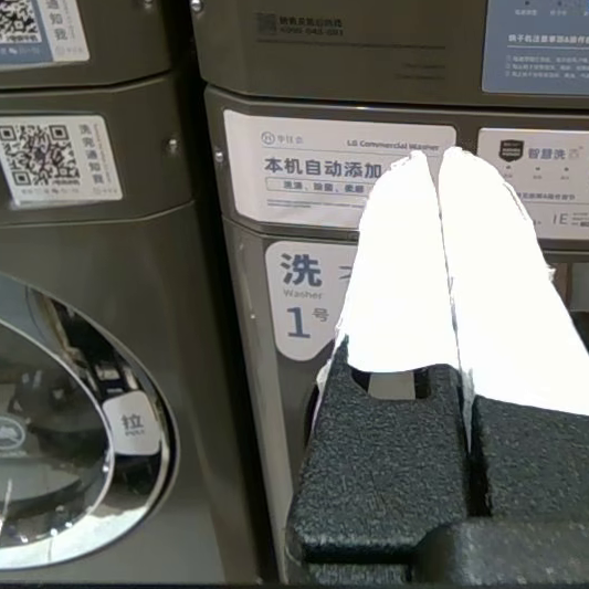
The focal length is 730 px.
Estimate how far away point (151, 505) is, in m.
0.911
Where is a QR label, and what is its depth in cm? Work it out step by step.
Location: (51, 147)
Edges: (1, 162), (111, 155)
Size in the image = sqrt((111 - 1)^2 + (162 - 155)^2) = 110 px
Real size: about 9.5 cm
Depth = focal length * real size / size in the image = 730 * 9.5 / 110 = 63.0 cm
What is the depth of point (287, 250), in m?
0.659
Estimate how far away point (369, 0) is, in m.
0.519
